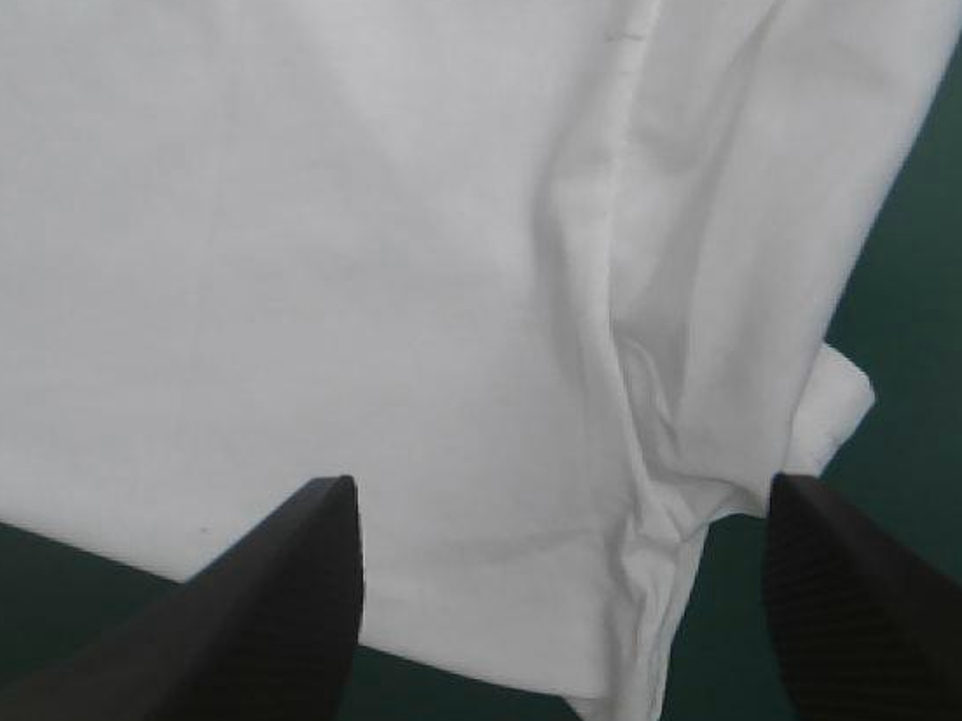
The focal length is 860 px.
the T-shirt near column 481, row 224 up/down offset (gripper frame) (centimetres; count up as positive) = +1.5
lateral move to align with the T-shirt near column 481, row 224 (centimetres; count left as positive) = +1.9
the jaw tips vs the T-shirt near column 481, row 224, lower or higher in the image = lower
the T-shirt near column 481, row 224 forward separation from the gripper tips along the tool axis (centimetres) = 11.6
